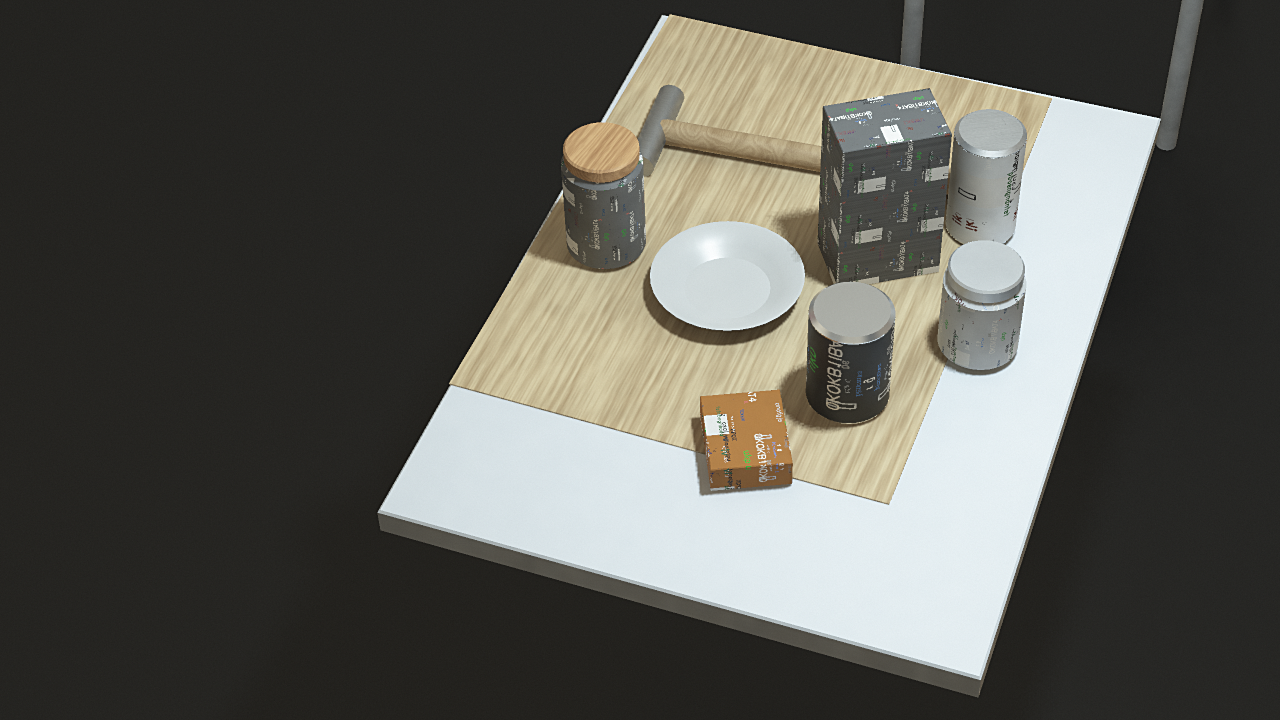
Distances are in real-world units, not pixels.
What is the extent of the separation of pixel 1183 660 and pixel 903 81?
76.9 cm

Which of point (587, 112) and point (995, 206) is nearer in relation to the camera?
point (995, 206)

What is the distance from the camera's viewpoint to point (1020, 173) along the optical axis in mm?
2071

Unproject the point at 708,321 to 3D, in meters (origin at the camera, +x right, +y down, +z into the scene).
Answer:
(0.062, -0.035, 2.051)

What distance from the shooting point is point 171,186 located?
3.168m

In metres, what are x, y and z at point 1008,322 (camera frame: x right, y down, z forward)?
(0.323, -0.033, 1.973)

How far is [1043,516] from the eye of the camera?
2.717 meters

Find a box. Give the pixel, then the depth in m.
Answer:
(745, 440), 1.931 m

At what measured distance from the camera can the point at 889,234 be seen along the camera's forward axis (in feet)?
6.733

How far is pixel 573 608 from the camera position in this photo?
2.644 metres

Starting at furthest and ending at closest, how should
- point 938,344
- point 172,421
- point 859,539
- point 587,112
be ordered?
1. point 587,112
2. point 172,421
3. point 938,344
4. point 859,539

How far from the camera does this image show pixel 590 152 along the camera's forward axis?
2.043 metres

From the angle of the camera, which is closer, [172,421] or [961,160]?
[961,160]

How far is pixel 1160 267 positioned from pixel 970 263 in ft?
3.646

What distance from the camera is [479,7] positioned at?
3.424 metres

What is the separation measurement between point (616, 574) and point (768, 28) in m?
1.653

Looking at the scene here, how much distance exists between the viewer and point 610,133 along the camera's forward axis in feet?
6.759

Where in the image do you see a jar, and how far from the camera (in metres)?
(982, 305), 1.955 metres

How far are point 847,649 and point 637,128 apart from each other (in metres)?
0.655
